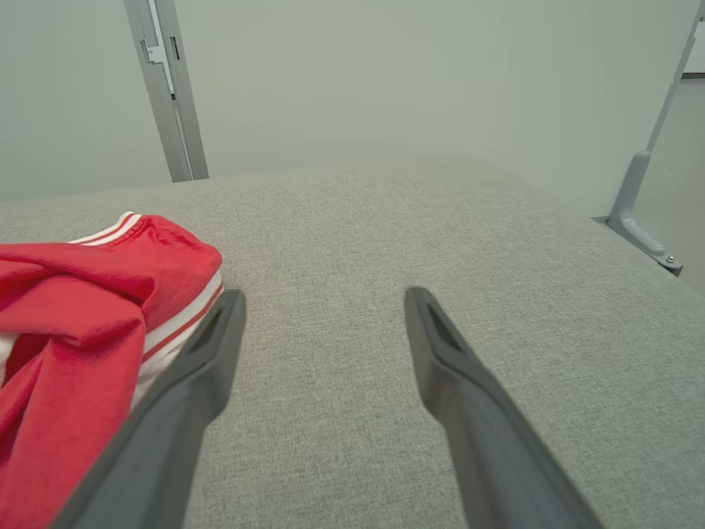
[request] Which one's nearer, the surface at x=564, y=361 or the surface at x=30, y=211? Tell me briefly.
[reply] The surface at x=564, y=361 is nearer the lens.
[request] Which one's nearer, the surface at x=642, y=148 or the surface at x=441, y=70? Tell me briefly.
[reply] The surface at x=441, y=70 is nearer the lens.
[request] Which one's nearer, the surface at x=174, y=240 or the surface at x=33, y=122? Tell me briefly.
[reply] The surface at x=174, y=240 is nearer the lens.
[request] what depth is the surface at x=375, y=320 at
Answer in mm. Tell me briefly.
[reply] It's 265 mm away.
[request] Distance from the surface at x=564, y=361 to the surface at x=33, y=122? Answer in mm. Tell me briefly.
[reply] Best guess: 798 mm.
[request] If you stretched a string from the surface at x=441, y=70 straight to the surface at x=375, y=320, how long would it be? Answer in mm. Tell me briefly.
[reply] Just about 621 mm.
